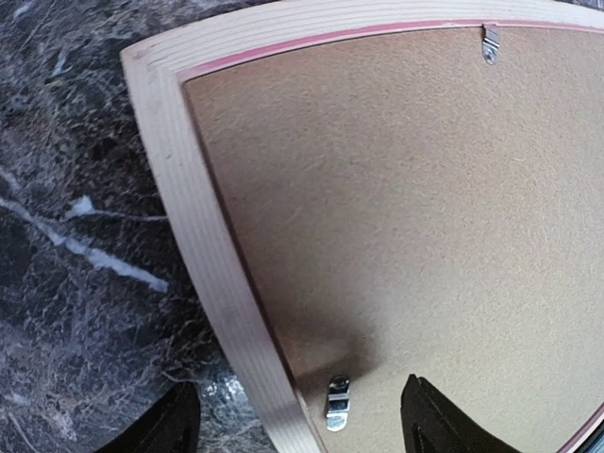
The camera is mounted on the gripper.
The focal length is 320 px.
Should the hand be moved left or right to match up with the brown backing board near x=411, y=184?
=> That's right.
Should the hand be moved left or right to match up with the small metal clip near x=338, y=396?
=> That's right.
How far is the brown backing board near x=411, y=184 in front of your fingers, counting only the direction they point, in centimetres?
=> Looks like 4.0 centimetres.
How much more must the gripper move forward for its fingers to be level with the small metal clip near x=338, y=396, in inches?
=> Approximately 0.4 inches.
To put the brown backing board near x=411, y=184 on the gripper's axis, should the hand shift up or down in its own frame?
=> It's up in the gripper's frame.
